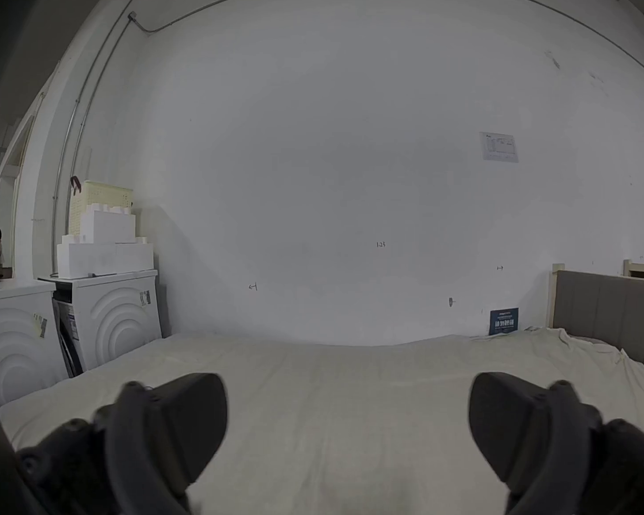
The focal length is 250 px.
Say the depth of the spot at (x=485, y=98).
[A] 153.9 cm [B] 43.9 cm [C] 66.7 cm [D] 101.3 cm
D
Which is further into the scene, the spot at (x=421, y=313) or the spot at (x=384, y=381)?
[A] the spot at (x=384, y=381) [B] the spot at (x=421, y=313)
B
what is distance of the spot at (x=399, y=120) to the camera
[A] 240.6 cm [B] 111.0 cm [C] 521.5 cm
B
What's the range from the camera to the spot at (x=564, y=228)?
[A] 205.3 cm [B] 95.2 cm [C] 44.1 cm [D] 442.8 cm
B
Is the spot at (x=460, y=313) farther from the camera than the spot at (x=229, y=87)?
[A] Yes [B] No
B
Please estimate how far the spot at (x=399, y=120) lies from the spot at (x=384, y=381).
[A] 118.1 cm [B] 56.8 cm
A
